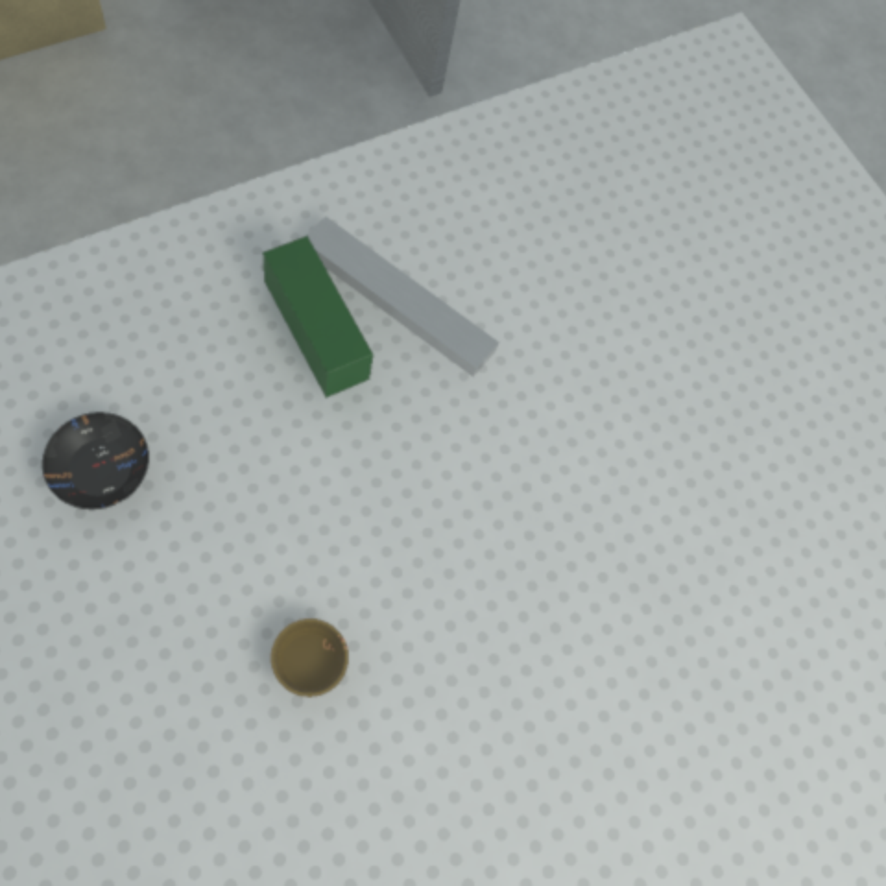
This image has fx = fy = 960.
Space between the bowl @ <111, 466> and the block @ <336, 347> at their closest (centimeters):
15.0
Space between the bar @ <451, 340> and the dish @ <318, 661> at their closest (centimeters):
25.2
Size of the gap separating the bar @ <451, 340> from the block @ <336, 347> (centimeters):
1.0
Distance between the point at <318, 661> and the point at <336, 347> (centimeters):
24.8
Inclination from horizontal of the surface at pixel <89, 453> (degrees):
1
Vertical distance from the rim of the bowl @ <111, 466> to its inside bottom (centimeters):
1.7
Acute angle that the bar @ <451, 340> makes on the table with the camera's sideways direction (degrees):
37
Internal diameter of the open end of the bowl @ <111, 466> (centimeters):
8.0
